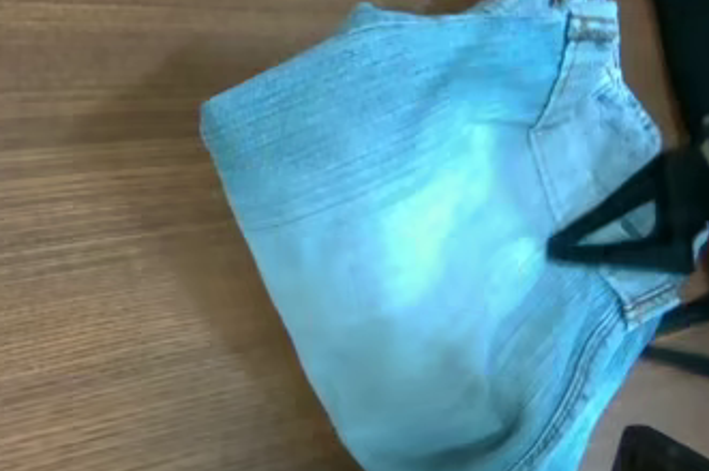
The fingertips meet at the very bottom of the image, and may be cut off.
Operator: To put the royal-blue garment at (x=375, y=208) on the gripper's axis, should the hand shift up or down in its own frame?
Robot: down
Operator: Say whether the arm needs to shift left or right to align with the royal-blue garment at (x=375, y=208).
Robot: right
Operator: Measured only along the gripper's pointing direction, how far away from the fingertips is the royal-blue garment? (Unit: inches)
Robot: 7.0
